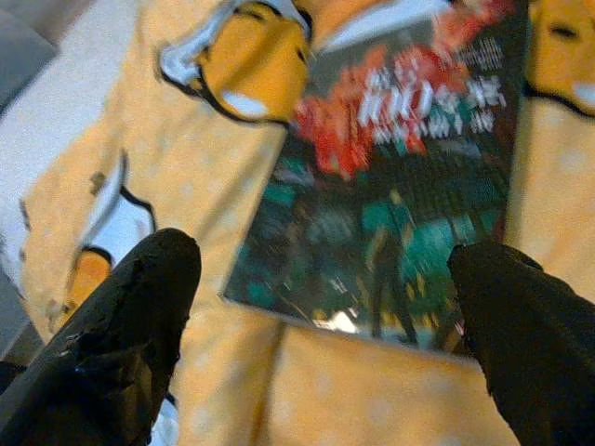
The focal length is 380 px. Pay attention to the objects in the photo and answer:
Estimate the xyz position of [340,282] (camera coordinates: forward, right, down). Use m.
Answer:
(0.181, 0.020, 0.030)

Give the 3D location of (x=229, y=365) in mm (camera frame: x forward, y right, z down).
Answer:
(188, -34, 73)

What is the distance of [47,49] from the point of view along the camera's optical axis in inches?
39.47

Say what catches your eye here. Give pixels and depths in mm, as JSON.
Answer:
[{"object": "cover", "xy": [400, 186], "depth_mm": 187}]

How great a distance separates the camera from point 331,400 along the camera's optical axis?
16.4cm

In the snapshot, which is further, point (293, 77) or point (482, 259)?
point (293, 77)

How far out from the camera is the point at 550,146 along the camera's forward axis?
163 mm

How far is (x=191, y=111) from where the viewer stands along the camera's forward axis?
29.8 cm

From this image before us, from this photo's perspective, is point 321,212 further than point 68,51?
No

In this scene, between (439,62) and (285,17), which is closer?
(439,62)

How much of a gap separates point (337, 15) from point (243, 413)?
30.1 cm

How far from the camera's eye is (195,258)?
9.8 centimetres

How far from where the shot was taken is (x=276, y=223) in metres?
0.219

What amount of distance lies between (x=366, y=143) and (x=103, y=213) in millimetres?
222

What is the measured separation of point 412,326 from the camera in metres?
0.152

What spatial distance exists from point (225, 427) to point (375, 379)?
0.073m

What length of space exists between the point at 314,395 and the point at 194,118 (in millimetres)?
219

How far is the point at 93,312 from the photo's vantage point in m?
0.064
